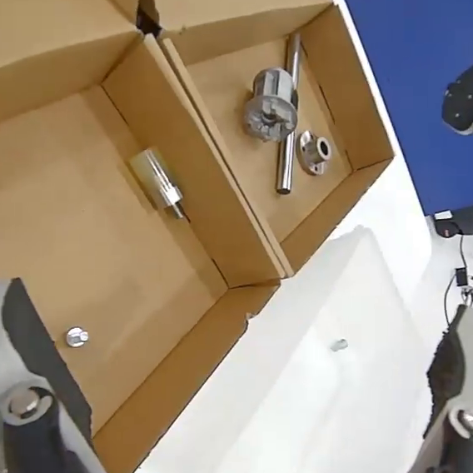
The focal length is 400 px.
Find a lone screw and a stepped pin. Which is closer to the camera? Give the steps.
Lone screw: pixel (340, 346), depth ≈ 50.3 cm
Stepped pin: pixel (160, 181), depth ≈ 31.5 cm
Compare the depths: 31.5 < 50.3
Closer to the camera: stepped pin
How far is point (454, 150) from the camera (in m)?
0.968
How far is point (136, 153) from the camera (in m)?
0.324
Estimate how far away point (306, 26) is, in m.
0.509
